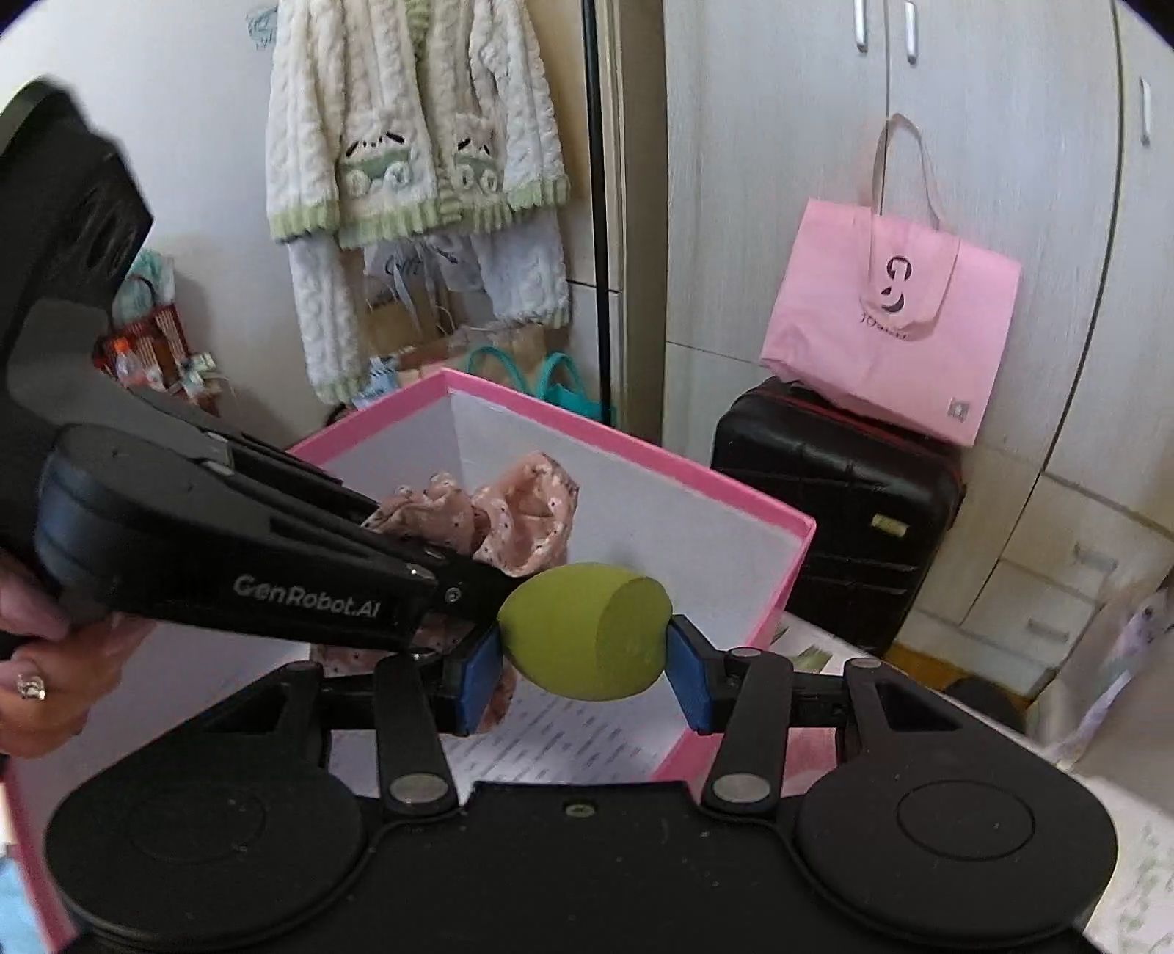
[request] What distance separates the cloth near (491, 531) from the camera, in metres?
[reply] 0.165
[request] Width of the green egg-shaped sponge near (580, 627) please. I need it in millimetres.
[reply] 40
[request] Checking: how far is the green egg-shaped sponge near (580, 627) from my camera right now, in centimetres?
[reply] 11.8
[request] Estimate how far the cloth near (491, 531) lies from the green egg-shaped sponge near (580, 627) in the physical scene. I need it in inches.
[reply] 2.3
